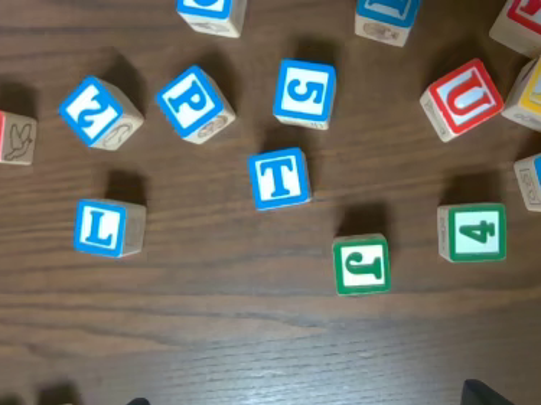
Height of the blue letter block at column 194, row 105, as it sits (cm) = 3.1
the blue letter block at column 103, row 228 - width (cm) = 3.8
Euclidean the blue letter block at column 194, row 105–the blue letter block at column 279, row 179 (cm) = 6.2
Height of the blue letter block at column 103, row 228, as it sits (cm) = 3.0
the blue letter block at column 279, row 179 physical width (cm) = 3.0
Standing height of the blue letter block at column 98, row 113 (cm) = 3.1
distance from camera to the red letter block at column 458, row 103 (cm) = 24.3
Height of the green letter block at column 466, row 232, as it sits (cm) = 3.0
